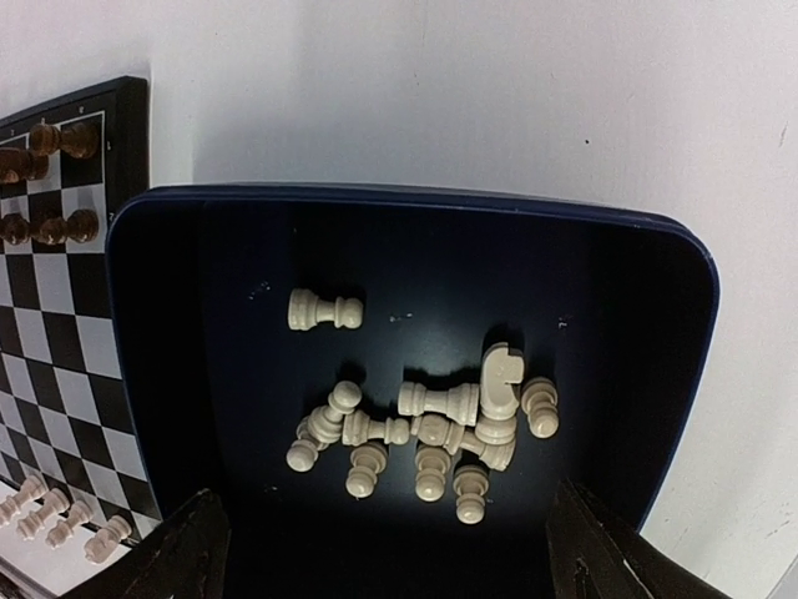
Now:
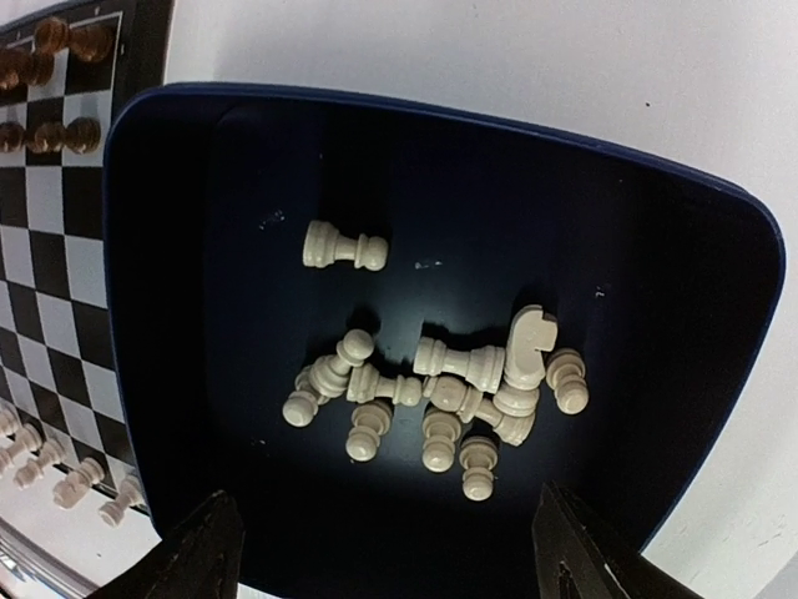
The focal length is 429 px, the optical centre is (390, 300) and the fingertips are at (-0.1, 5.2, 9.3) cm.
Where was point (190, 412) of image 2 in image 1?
[205, 466]
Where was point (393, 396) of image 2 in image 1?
[384, 437]
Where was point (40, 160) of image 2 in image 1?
[46, 249]
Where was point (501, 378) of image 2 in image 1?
[478, 412]
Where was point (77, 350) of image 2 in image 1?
[97, 417]
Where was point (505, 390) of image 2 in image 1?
[484, 422]
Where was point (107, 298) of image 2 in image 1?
[121, 370]
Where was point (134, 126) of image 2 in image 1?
[128, 224]
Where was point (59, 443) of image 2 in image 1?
[86, 504]
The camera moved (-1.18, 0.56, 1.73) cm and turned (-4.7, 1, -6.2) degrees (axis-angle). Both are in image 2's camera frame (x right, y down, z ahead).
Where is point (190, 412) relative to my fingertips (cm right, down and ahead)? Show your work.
In image 1: (205, 466)
Lens distortion: too large to triangulate
Depth by eye ≈ 17.0 cm
Right of the camera ≈ -8.8 cm
Down from the camera ≈ 4.9 cm
Offset = (right, down, depth) - fingertips = (-8.8, 4.9, 17.0) - (-0.1, 5.2, 9.3) = (-8.7, -0.3, 7.7) cm
Between the fingers? no
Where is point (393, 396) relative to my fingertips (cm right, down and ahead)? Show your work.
In image 1: (384, 437)
Lens distortion: small
Corrected for the turn = (384, 437) rotated by (4.7, -1, 6.2) degrees = (364, 397)
Shift in x = 364 - 393 = -29 px
Pixels from centre = 364 - 390 = -26 px
Depth = (focal length * move right - pixels from centre * move ahead) / shift = (429 * (-1.18) - (-26) * 1.73) / (-29) = (-506.22 - (-44.98)) / (-29) = -461.24 / (-29) = 15.9 cm
Right of the camera = (x - centre x) * depth / focal length = (393 - 390) * 15.9 / 429 = 0.1 cm
Down from the camera = (y - centre y) * depth / focal length = (396 - 300) * 15.9 / 429 = 3.6 cm
Offset = (right, down, depth) - fingertips = (0.1, 3.6, 15.9) - (-0.1, 5.2, 9.3) = (0.2, -1.6, 6.6) cm
Between the fingers? no
